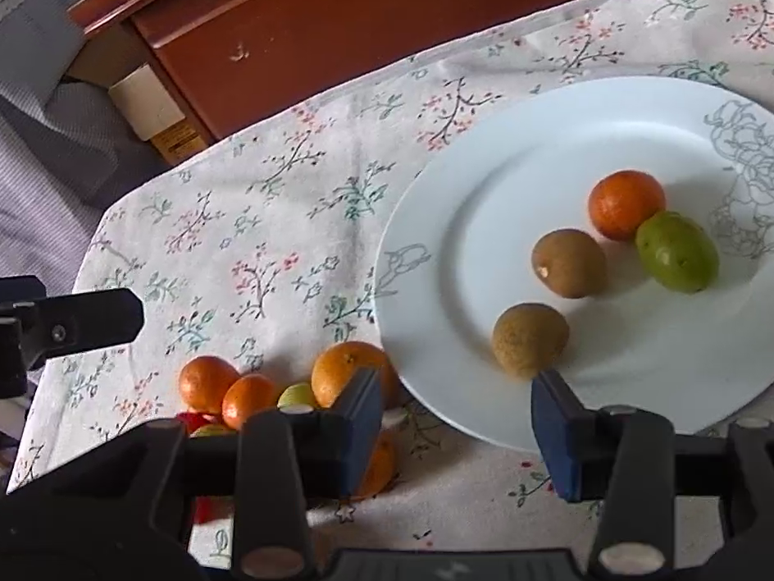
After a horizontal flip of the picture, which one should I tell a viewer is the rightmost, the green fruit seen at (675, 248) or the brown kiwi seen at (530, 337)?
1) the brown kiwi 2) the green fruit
1
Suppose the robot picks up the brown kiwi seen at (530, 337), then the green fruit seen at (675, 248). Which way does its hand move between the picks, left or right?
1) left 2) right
2
